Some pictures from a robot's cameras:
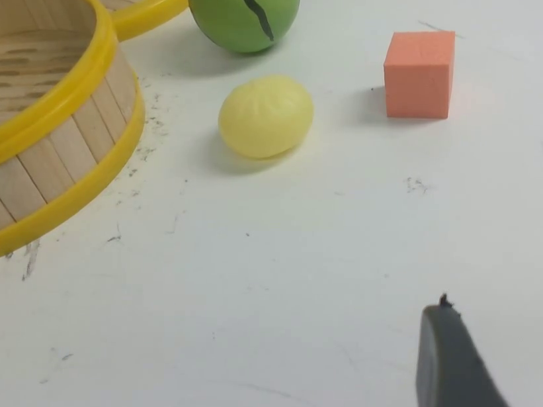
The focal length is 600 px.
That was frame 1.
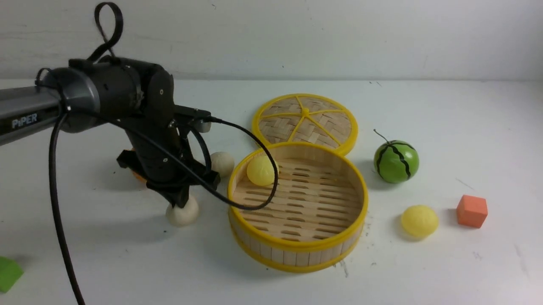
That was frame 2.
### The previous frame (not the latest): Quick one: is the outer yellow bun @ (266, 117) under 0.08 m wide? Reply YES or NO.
YES

